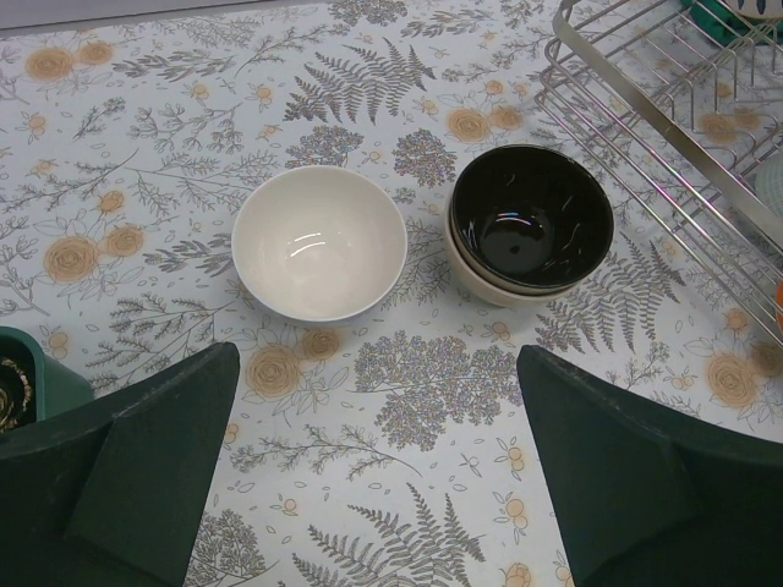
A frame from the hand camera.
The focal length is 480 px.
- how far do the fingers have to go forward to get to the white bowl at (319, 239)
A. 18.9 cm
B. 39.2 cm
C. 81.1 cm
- A. 18.9 cm
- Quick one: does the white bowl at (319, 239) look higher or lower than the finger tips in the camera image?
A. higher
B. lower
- A. higher
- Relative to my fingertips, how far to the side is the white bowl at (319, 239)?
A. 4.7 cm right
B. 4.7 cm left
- B. 4.7 cm left
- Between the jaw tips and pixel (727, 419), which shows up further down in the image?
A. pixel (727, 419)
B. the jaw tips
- A. pixel (727, 419)
